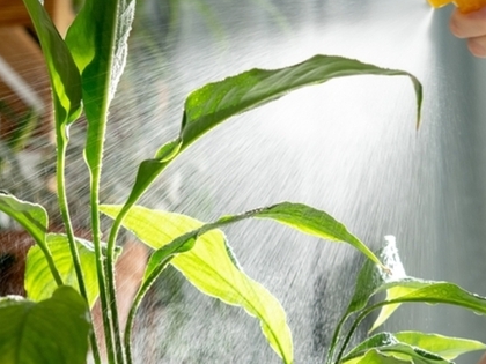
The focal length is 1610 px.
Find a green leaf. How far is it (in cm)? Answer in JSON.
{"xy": [248, 99], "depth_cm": 90.7}
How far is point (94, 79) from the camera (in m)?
0.951
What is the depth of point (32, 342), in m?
0.769
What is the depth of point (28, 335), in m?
0.774
